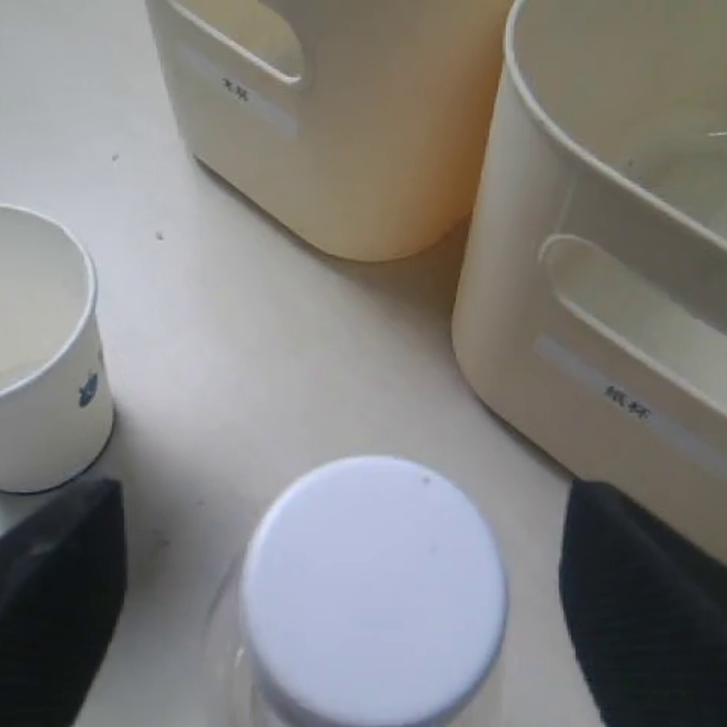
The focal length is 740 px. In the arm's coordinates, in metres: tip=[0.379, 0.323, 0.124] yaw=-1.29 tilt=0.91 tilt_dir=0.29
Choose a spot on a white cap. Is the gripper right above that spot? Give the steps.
White cap: at (373, 592)
Spot straight below the gripper: (349, 530)
Error right in the image: about 0.004 m
Error up in the image: about -0.013 m
Image right, in the arm's axes = (cos(yaw), sin(yaw)) = (cos(-1.29), sin(-1.29)) = (0.277, -0.961)
Image up, in the arm's axes = (-sin(yaw), cos(yaw)) = (0.961, 0.277)
Move = error right * image right + error up * image up = 0.004 * (0.277, -0.961) + (-0.013) * (0.961, 0.277) = (-0.011, -0.007) m
New position = tip + move = (0.379, 0.323) + (-0.011, -0.007) = (0.368, 0.316) m
Distance to move = sqrt((-0.011)^2 + (-0.007)^2) = 0.013 m
Lined up (within 0.02 m)? 0.013 < 0.02, so yes
